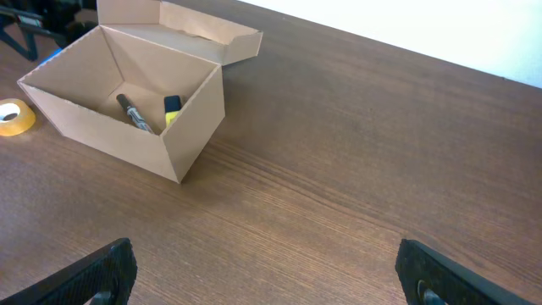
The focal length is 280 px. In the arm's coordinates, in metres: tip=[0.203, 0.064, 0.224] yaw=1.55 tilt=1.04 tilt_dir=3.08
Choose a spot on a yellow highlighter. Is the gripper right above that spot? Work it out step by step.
Yellow highlighter: pixel (172, 101)
Spot straight below the gripper: below the image
Error right in the image ≈ -0.135 m
Error up in the image ≈ 0.279 m
Image right, in the arm's axes = (cos(yaw), sin(yaw)) = (cos(1.55), sin(1.55)) = (0.021, 1.000)
Image up, in the arm's axes = (-sin(yaw), cos(yaw)) = (-1.000, 0.021)
Move = error right × image right + error up × image up = -0.135 × (0.021, 1.000) + 0.279 × (-1.000, 0.021) = (-0.282, -0.129) m
Target = tip + move = (0.203, 0.064) + (-0.282, -0.129) = (-0.079, -0.065) m
Distance to move = √((-0.282)² + (-0.129)²) = 0.310 m
Lined up (within 0.02 m)? 0.310 ≥ 0.02, so no
